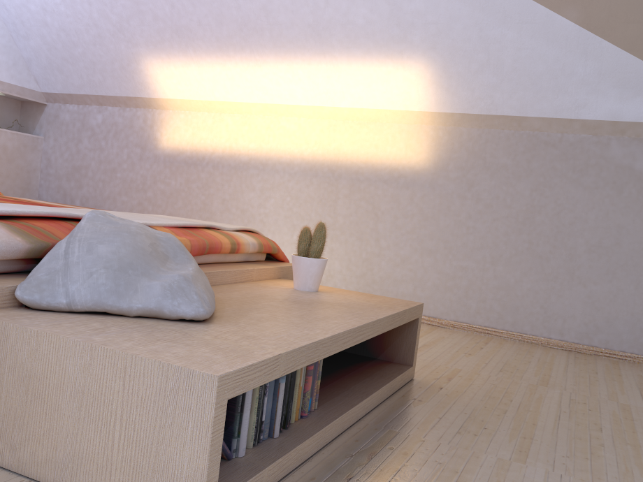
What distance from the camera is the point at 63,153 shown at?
5.08 meters

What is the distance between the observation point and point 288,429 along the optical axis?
1573mm

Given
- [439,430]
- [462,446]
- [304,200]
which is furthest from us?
[304,200]

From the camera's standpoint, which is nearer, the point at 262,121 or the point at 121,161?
the point at 262,121

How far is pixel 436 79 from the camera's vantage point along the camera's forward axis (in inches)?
143

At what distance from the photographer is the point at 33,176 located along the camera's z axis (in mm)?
5115

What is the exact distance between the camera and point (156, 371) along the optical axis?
1.15 meters

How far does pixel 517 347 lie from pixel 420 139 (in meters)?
1.40

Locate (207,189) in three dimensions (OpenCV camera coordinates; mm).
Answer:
(-828, -374, 4523)

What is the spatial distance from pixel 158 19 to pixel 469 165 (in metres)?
2.25

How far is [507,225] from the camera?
3.69 metres

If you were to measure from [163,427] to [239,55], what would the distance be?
3323 mm

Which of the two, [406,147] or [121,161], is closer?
[406,147]

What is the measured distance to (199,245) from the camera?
7.42ft

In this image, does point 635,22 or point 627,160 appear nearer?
point 635,22

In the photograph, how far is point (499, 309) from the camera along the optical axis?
12.1ft

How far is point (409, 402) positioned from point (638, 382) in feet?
4.70

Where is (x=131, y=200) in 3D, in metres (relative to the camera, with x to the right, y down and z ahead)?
(-1.47, -0.32, 4.80)

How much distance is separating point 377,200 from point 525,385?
5.69 ft

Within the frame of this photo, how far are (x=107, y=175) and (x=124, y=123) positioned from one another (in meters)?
0.43

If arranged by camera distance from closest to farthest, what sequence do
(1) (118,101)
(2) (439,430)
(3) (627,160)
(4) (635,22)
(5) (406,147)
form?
1. (2) (439,430)
2. (4) (635,22)
3. (3) (627,160)
4. (5) (406,147)
5. (1) (118,101)

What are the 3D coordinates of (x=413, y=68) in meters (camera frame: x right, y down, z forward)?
(0.54, -1.02, 3.65)

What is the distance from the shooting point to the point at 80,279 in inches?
58.5
